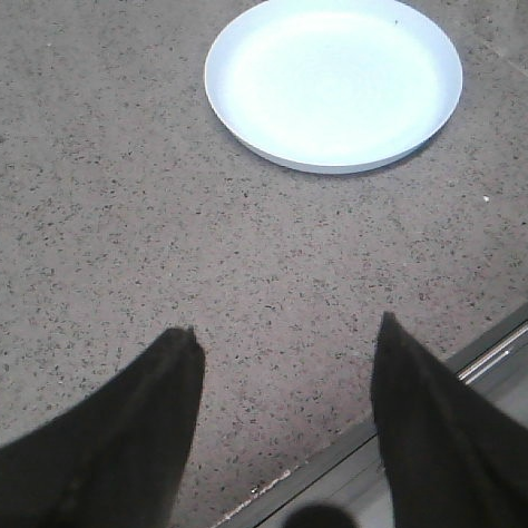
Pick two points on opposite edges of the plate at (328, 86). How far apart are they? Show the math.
Physical size ≈ 18.1 cm
Edges: (205, 86), (461, 86)
Apparent size = 461 - 205 = 256 px
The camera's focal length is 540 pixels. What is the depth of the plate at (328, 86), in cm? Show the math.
Depth = focal length · physical size / apparent size = 540 · 18.1 / 256 = 38.2 cm
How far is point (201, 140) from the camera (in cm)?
38.6
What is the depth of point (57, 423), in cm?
7.9
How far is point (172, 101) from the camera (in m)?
0.408
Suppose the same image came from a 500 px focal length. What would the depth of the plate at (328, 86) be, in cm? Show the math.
Depth = focal length · physical size / apparent size = 500 · 18.1 / 256 = 35.4 cm
